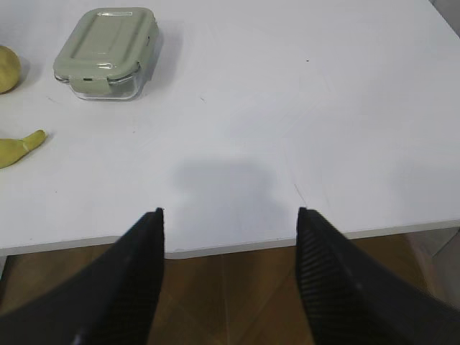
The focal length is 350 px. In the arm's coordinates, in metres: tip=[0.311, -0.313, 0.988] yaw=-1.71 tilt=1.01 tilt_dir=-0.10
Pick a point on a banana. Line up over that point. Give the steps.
Banana: at (13, 149)
Spot straight below the gripper: (240, 325)
Gap right in the image ≈ -0.243 m
Gap up in the image ≈ 0.182 m
Image right, in the arm's axes = (cos(yaw), sin(yaw)) = (cos(-1.71), sin(-1.71)) = (-0.139, -0.990)
Image up, in the arm's axes = (-sin(yaw), cos(yaw)) = (0.990, -0.139)
Move = gap right × image right + gap up × image up = -0.243 × (-0.139, -0.990) + 0.182 × (0.990, -0.139) = (0.214, 0.215) m
New position = tip + move = (0.311, -0.313) + (0.214, 0.215) = (0.525, -0.098) m
Distance to move = √(0.214² + 0.215²) = 0.303 m
Lined up before the move (within 0.02 m)? 0.303 ≥ 0.02, so no
